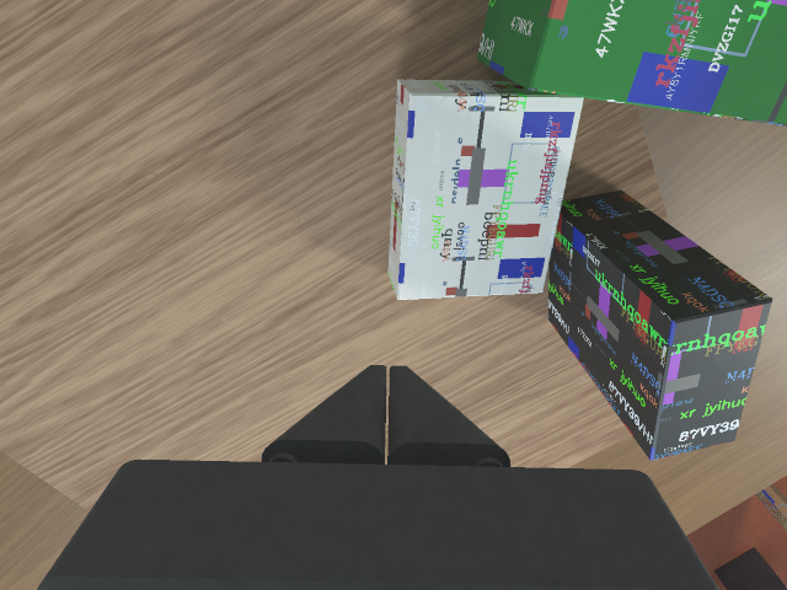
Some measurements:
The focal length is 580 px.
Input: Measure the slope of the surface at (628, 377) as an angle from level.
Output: 90°.
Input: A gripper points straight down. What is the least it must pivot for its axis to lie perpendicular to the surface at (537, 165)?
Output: 0°.
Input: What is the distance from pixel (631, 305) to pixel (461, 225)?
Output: 73 millimeters.
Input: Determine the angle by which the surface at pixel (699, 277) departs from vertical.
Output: 0°.
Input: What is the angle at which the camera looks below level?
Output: 57°.
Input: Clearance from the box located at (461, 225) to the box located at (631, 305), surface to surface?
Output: 7 millimeters.
